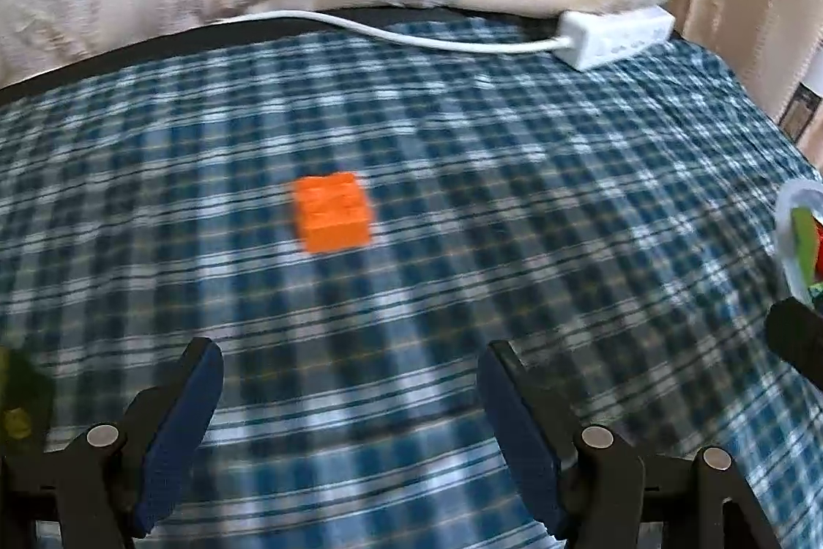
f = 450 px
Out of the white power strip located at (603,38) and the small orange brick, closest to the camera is the small orange brick.
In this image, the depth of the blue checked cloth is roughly two hundred twenty-five millimetres.
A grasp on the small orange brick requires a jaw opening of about thirty-four millimetres.
